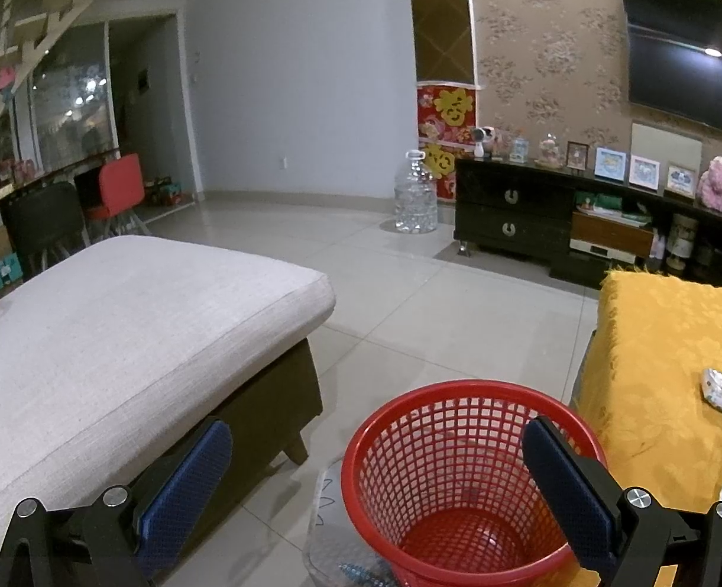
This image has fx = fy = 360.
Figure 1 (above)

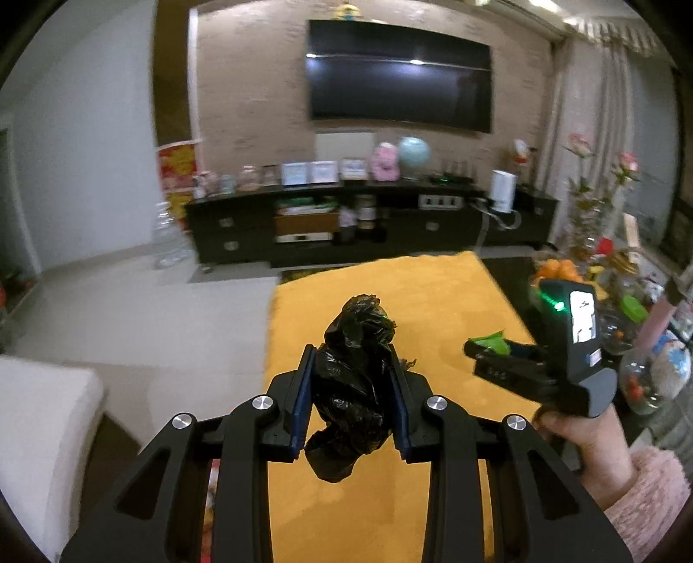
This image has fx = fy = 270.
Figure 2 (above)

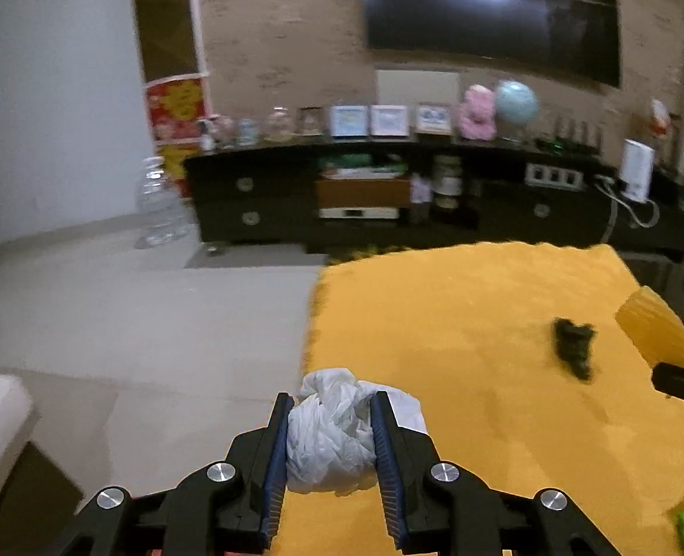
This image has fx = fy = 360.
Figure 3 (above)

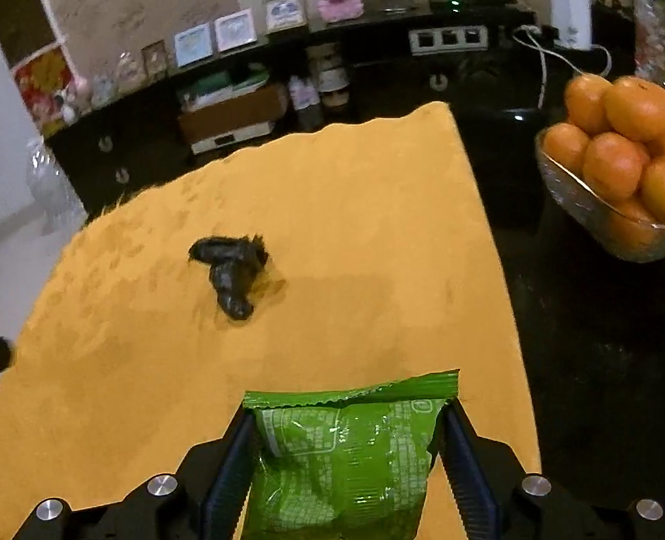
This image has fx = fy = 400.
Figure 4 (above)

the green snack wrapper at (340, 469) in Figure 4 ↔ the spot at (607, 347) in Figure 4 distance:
21.4 cm
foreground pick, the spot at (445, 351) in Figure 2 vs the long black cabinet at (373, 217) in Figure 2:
The spot at (445, 351) in Figure 2
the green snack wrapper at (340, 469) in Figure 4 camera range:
9.3 cm
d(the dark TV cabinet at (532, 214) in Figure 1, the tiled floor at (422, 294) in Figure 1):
56.2 cm
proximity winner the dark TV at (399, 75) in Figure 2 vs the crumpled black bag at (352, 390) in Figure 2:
The crumpled black bag
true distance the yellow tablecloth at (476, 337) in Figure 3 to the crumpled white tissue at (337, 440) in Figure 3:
35.5 cm
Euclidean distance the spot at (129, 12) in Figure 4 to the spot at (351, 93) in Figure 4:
100.9 cm
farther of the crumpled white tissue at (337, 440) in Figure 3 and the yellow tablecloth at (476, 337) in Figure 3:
The yellow tablecloth
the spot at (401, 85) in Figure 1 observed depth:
183.2 cm
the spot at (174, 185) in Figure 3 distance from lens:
165.3 cm
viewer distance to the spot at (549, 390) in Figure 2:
15.3 cm
